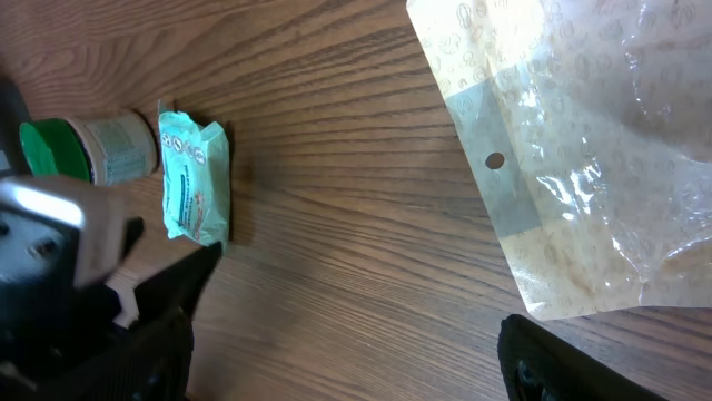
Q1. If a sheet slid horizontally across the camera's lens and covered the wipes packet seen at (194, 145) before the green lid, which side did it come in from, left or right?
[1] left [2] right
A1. 2

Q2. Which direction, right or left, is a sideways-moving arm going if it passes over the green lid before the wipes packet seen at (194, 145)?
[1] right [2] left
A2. 1

